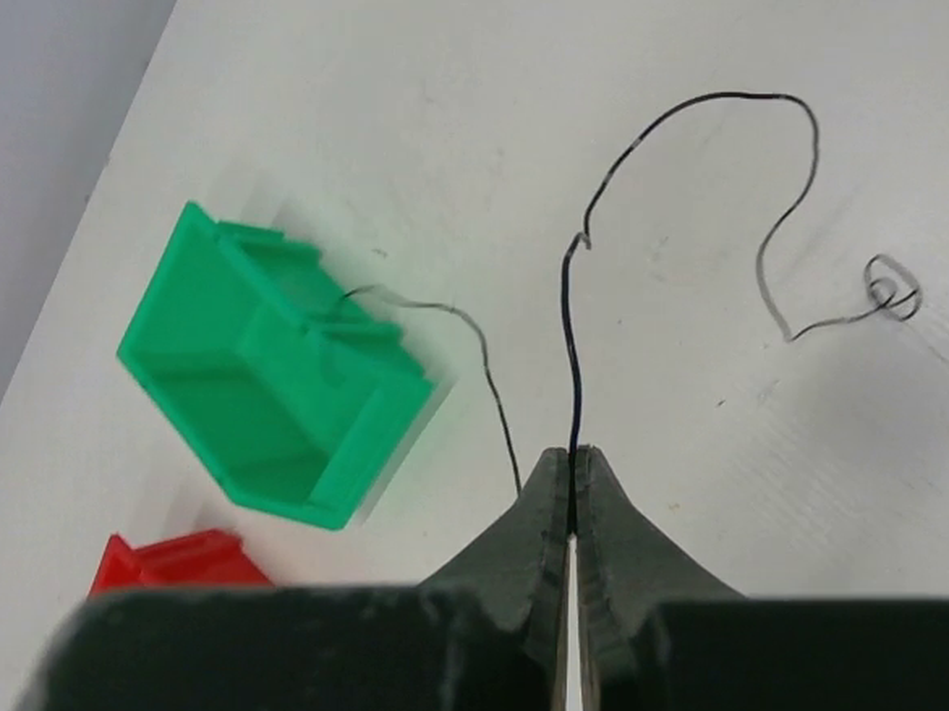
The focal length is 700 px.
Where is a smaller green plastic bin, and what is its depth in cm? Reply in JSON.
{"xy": [284, 381], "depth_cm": 49.2}
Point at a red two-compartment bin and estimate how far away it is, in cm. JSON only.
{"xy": [193, 559], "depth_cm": 47.5}
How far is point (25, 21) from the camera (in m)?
0.505
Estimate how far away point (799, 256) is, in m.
0.345
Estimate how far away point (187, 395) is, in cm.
44.3
